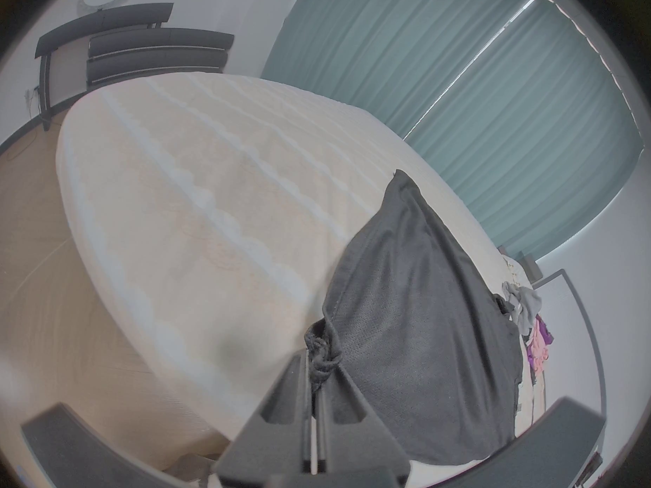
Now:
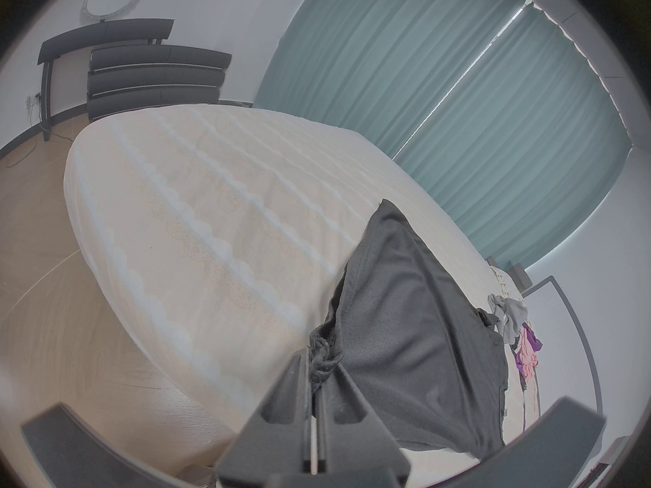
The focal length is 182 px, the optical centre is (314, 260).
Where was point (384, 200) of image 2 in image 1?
[399, 171]
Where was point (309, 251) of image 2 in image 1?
[313, 208]
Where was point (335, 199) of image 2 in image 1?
[344, 162]
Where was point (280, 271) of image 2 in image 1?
[276, 227]
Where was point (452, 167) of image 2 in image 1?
[464, 150]
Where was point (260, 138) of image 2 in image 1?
[260, 100]
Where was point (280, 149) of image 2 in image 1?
[282, 111]
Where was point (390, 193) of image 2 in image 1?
[402, 167]
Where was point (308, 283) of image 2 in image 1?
[311, 243]
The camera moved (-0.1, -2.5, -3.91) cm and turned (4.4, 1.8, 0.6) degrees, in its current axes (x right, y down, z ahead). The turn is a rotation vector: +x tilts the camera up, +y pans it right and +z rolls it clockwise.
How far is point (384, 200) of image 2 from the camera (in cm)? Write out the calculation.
In image 1: (399, 171)
Lens distortion: too large to triangulate
Depth ~ 38.9 cm
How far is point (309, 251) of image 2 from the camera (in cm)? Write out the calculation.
In image 1: (313, 208)
Lens distortion: small
Without the rotation = (313, 208) rotated by (-4.4, -1.8, -0.6) degrees = (307, 223)
Parallax in y = 223 - 251 = -28 px
Pixels from centre = 223 - 260 = -37 px
Depth = (focal length * move down - pixels from centre * move ahead) / parallax = (182 * (-2.5) - (-37) * (-3.91)) / (-28) = (-455 - 144.67) / (-28) = -599.67 / (-28) = 21.4 cm
